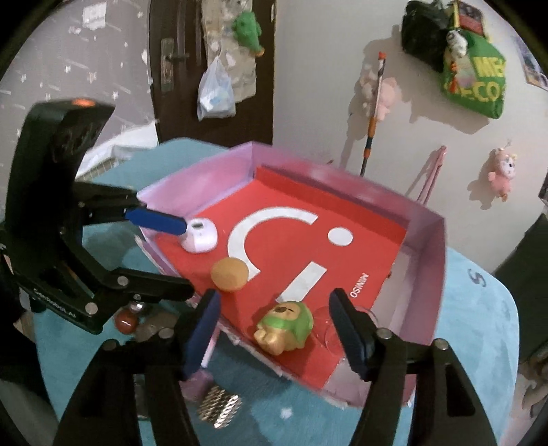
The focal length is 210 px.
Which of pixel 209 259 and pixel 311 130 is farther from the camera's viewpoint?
pixel 311 130

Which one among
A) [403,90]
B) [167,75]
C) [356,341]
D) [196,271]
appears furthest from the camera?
[403,90]

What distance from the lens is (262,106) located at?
47.18 inches

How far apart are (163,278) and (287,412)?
0.450 ft

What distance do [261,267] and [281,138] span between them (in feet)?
4.354

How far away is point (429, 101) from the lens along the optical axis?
26.86 inches

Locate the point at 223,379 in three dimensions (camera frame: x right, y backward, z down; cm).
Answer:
(-4.2, -13.4, 12.7)

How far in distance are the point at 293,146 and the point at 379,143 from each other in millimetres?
586

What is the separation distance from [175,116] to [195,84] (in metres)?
0.182

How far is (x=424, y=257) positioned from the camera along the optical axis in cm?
20.9

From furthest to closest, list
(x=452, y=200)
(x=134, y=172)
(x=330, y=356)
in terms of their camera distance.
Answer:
(x=452, y=200) > (x=134, y=172) > (x=330, y=356)

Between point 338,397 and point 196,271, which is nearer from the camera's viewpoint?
point 338,397

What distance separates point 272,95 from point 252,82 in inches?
9.35

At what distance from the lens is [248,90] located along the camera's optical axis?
1023 mm

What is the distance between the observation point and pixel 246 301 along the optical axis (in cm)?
19.3

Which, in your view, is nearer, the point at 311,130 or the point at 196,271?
the point at 196,271

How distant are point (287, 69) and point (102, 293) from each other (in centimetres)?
140.2

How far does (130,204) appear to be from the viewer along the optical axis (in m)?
0.152

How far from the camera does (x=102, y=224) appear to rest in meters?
0.283

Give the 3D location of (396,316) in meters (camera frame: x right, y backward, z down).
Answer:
(0.127, -0.175, 0.094)

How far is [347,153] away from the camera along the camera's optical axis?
115.2 centimetres

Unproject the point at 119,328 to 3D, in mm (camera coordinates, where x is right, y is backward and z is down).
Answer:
(-150, -143, 98)

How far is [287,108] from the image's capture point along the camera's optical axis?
1.227 meters
